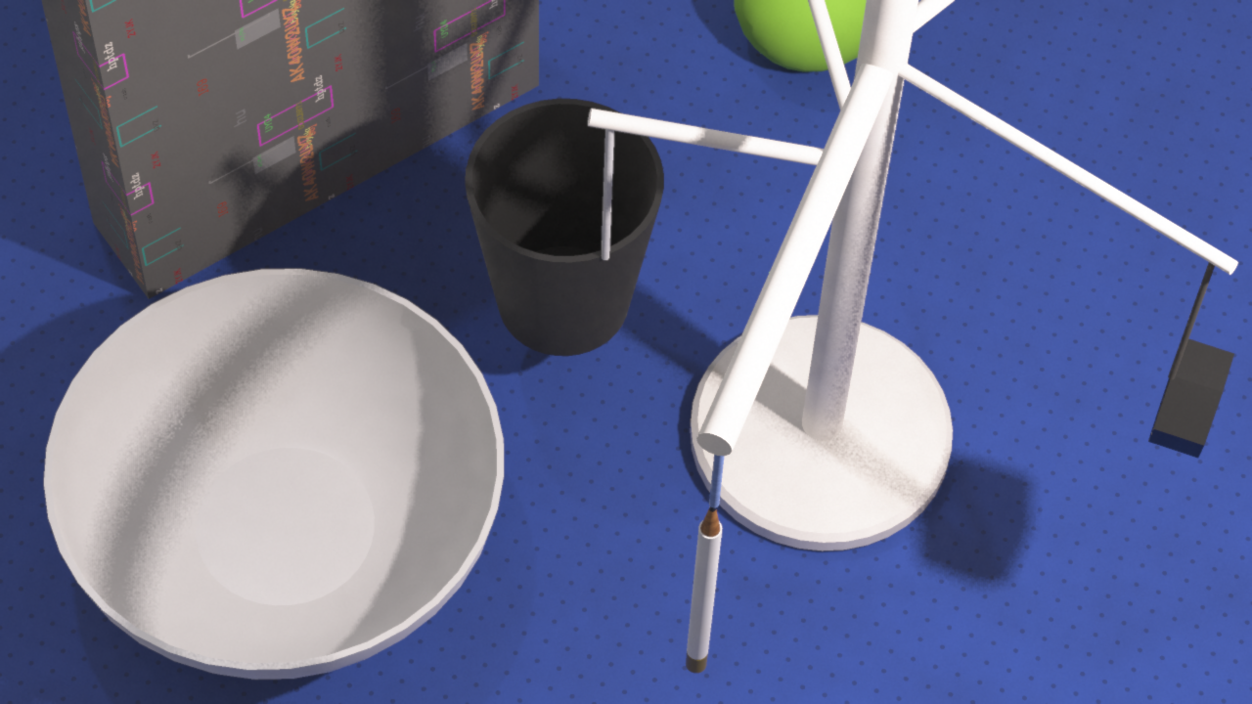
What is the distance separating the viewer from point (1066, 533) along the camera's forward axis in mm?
1333

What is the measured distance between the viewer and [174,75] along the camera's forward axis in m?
1.265

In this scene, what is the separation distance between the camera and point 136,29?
122.5 centimetres

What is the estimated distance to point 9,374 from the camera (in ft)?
4.469

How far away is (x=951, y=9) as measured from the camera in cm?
148.6

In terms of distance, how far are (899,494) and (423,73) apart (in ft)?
0.974

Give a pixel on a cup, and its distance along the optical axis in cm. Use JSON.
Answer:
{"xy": [560, 214], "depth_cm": 133.0}

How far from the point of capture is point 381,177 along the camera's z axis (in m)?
1.424

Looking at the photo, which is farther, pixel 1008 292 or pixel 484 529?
pixel 1008 292

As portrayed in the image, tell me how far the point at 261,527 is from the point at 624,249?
21.7 centimetres

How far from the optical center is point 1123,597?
131.7 cm

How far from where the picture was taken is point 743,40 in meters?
1.472

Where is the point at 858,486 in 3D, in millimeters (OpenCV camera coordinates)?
(104, 60, 1327)

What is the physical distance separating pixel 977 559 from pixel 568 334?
0.210 meters

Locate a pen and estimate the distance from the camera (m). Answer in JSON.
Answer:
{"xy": [703, 592], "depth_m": 1.118}

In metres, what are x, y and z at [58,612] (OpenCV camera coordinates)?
(-0.250, 0.115, 1.300)

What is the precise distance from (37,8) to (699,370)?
0.386 m

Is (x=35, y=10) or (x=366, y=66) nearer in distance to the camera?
(x=366, y=66)

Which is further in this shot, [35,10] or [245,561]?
[35,10]
